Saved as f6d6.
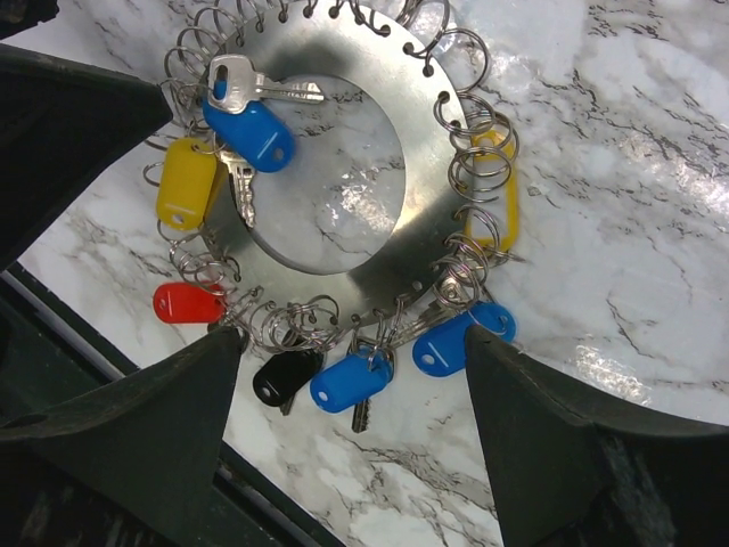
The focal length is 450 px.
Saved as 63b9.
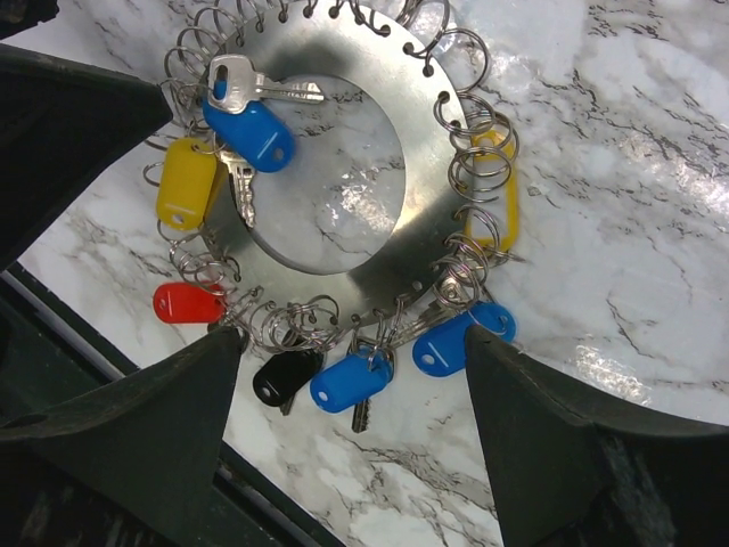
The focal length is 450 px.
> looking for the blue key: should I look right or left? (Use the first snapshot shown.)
left
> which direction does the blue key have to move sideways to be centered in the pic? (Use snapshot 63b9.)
right
